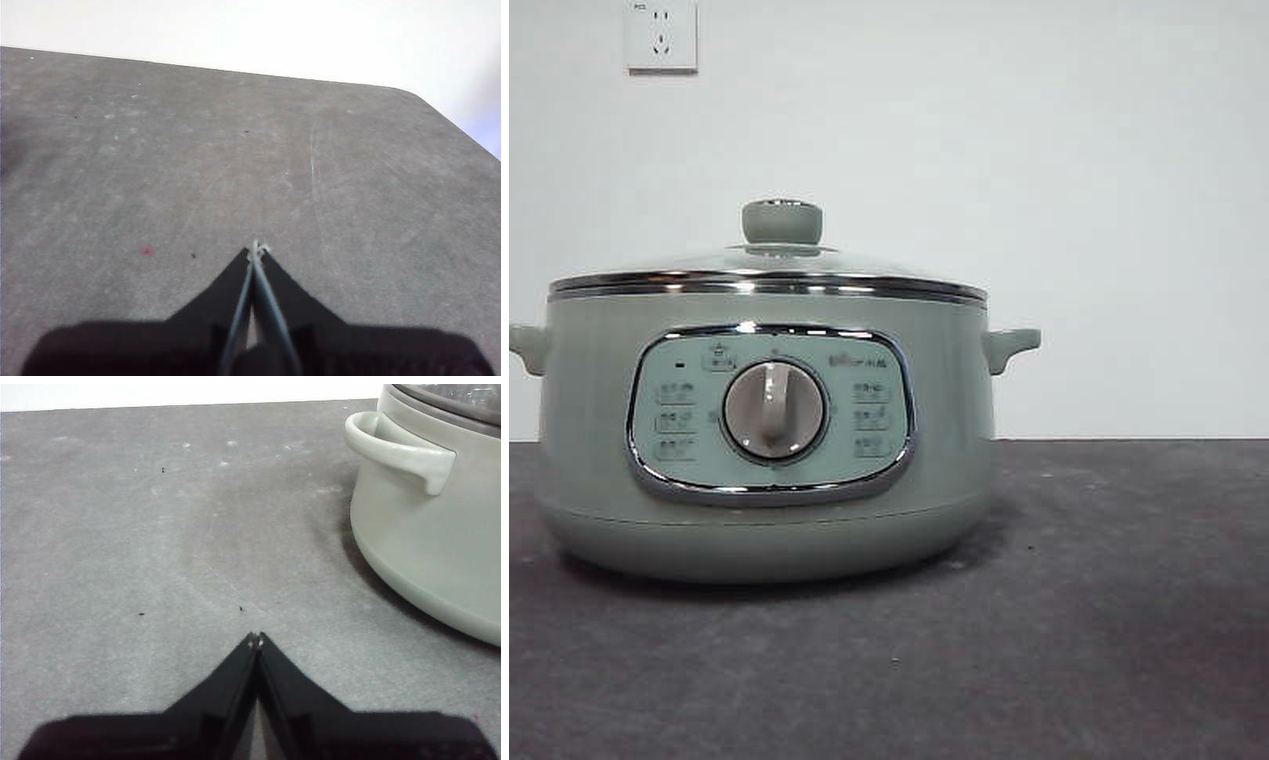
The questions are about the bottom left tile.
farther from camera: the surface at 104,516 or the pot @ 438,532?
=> the surface at 104,516
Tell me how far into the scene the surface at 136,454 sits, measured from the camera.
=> 49.1 cm
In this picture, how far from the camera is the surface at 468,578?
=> 20.6 cm
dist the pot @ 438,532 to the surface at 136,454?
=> 41.5 cm
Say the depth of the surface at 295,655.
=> 23.4 cm
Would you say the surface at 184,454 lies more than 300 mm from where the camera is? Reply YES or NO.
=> YES
